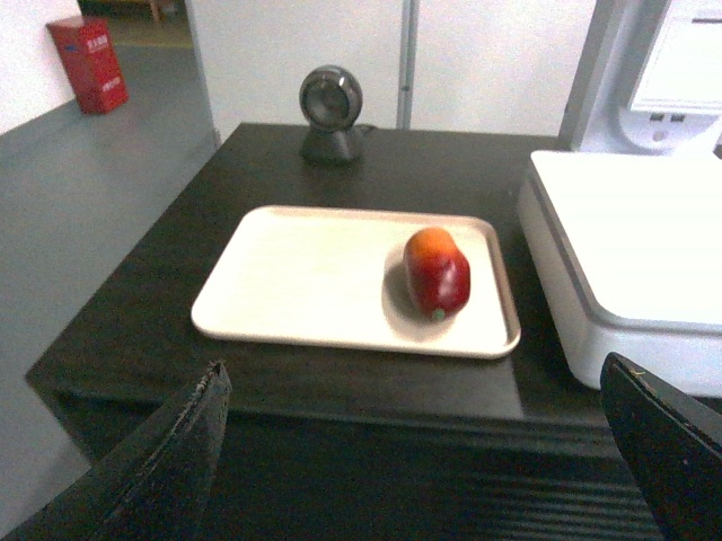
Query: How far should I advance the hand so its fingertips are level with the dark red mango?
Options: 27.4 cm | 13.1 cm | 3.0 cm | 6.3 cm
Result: 27.4 cm
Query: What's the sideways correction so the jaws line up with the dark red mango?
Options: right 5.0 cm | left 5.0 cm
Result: right 5.0 cm
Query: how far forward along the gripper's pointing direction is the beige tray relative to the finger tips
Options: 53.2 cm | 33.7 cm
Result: 33.7 cm
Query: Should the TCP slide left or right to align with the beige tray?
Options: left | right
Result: left
